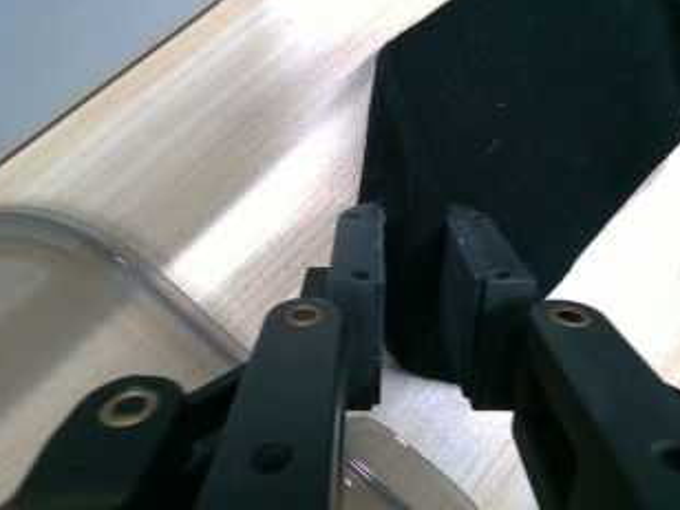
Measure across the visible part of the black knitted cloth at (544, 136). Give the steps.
Actual size ≈ 7.8 cm
Opposite edges: (430, 16), (614, 210)
Size in the image = √((614 - 430)² + (210 - 16)²) = 267 px
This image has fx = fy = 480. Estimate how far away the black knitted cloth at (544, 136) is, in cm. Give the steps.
Distance from the camera = focal length × actual size / size in the image = 480 × 7.8 / 267 = 14.0 cm
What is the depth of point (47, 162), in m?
0.113
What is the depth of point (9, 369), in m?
0.102
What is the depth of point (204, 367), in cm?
11.0
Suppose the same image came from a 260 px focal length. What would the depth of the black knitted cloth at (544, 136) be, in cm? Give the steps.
Distance from the camera = focal length × actual size / size in the image = 260 × 7.8 / 267 = 7.6 cm
